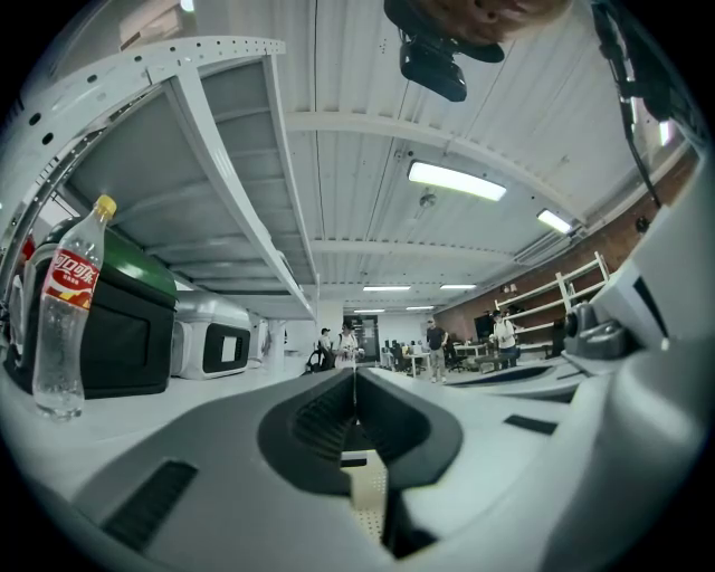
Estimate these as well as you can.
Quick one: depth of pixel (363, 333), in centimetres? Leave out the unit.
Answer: 482
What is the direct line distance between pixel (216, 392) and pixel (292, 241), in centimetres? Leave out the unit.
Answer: 101
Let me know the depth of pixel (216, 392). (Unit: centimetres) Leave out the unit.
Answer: 26
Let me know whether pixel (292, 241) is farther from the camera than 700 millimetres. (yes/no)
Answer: yes
